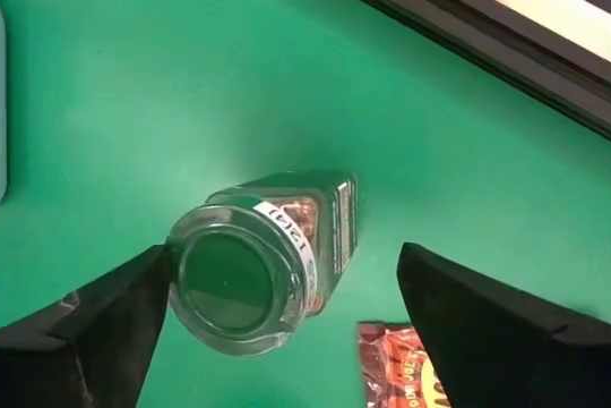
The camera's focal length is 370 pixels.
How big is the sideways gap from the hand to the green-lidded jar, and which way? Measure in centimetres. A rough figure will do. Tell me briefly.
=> Measured left/right from the fingertips, the green-lidded jar sits 1 cm left.
